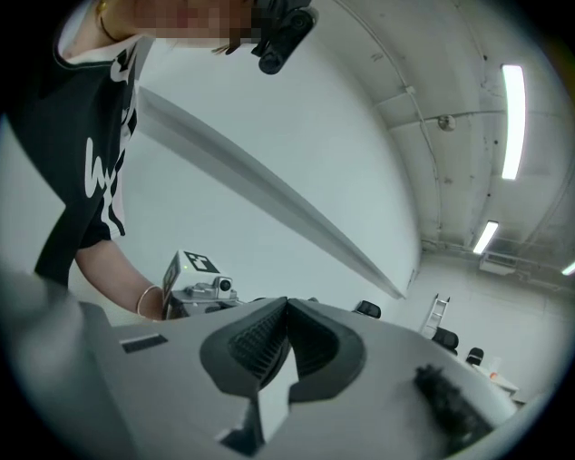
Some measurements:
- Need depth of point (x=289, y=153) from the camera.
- 66.5 centimetres
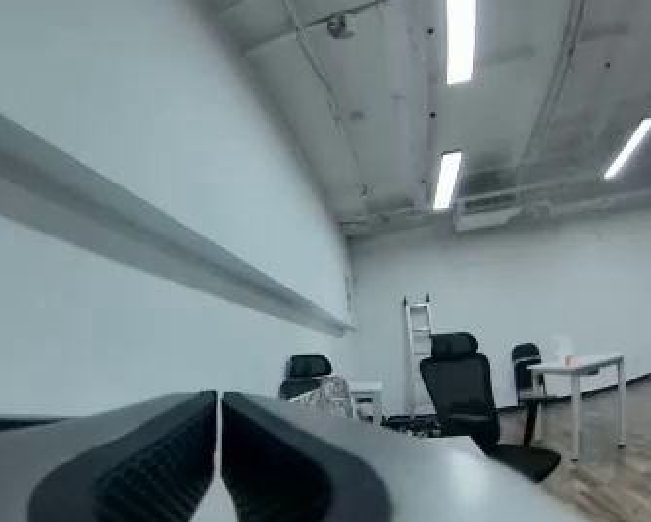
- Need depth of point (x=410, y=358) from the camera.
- 479.4 centimetres
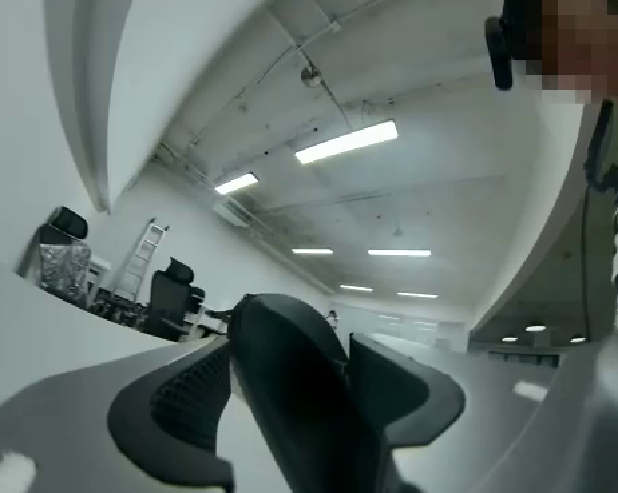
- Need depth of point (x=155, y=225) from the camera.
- 368.8 centimetres
